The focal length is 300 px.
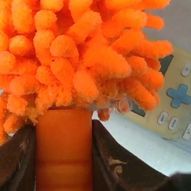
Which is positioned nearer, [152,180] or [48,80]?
[152,180]

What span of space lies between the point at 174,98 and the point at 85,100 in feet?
0.549

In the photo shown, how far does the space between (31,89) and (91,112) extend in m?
0.026

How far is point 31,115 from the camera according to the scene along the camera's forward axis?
116 mm

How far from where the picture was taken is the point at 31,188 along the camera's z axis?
0.331ft

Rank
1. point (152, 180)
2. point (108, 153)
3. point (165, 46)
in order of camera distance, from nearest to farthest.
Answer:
point (152, 180) < point (108, 153) < point (165, 46)

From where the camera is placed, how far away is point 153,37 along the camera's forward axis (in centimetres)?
27.9

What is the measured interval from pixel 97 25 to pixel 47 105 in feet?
0.115

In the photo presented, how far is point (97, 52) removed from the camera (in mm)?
108

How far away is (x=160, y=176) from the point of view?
0.265 ft

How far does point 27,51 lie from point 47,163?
4.3 centimetres

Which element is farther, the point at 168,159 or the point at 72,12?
the point at 168,159

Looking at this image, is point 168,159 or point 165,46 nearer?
point 165,46

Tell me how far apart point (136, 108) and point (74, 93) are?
0.164 metres

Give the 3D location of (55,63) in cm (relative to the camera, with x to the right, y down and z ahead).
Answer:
(-1.5, -1.2, 10.7)

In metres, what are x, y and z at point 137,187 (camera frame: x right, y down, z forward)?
(0.009, 0.021, 0.068)

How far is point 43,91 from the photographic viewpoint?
111mm

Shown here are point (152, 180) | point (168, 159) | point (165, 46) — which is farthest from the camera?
point (168, 159)

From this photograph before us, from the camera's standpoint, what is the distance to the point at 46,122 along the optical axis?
115 mm

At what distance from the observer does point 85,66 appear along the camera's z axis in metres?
0.110

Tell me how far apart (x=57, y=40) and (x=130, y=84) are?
0.035 meters

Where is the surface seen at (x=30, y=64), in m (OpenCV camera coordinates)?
(-0.025, -0.012, 0.110)

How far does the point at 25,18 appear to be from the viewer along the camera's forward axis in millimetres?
106
